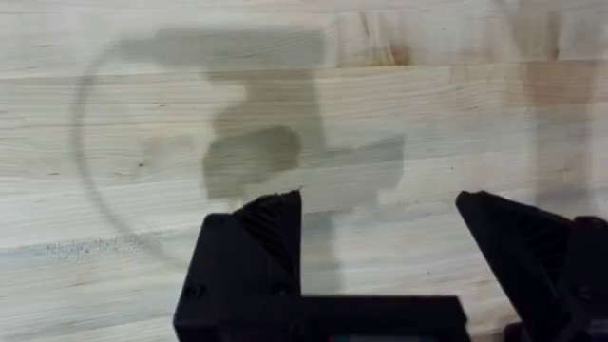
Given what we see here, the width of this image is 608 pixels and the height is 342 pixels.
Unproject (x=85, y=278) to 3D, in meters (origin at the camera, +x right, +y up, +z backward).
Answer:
(-0.196, -0.095, -0.315)

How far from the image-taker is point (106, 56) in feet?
0.900

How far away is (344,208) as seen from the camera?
13.77 inches

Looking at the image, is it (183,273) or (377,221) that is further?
(377,221)

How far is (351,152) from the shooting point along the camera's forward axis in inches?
13.22

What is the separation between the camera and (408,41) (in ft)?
1.048

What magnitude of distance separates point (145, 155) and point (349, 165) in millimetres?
186

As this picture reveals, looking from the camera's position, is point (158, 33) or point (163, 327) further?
point (163, 327)

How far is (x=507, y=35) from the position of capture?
13.30 inches

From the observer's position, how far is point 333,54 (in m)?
0.309

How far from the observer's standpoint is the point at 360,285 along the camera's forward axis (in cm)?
37.7

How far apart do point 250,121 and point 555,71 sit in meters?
0.319

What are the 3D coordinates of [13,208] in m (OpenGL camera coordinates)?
(-0.240, -0.028, -0.289)

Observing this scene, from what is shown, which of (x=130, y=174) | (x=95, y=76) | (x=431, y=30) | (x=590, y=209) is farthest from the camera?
(x=590, y=209)

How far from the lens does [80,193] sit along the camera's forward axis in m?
0.296

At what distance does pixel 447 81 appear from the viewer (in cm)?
33.6

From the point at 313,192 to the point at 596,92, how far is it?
0.327m

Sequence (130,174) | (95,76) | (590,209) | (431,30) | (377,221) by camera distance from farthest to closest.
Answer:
(590,209) → (377,221) → (431,30) → (130,174) → (95,76)

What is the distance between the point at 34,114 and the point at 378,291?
1.190 ft

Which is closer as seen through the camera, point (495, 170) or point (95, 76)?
point (95, 76)

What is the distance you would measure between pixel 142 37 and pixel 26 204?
0.559ft

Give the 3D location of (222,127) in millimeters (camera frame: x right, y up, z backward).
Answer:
(-69, 41, -306)

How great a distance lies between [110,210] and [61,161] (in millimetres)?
55
